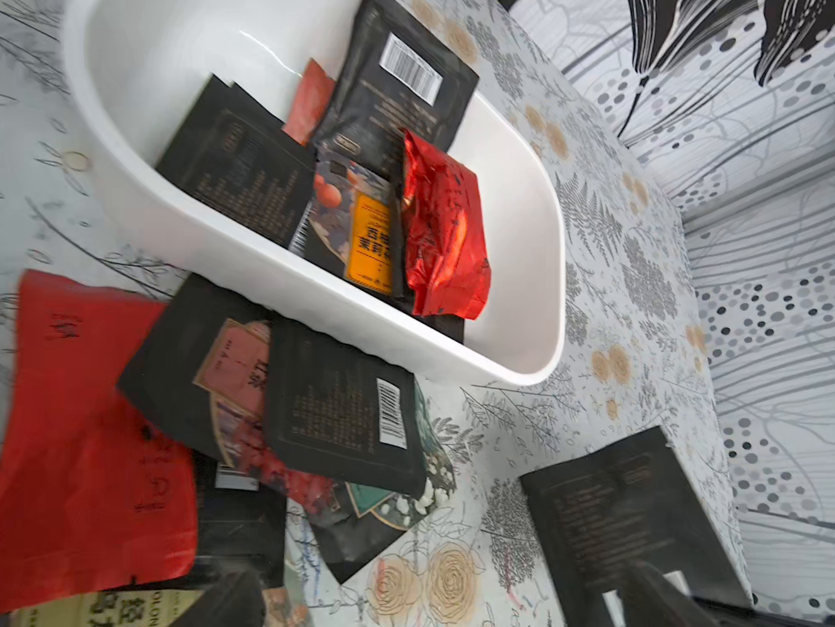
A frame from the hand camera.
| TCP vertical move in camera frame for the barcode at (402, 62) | up |
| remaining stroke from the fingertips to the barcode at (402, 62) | 206 mm |
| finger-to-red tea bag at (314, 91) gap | 243 mm |
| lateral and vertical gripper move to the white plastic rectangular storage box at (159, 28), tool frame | left by 114 mm; up by 119 mm |
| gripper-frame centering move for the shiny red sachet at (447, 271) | right by 8 mm; up by 23 mm |
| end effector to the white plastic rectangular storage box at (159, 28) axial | 152 mm |
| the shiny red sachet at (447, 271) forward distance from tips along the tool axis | 145 mm |
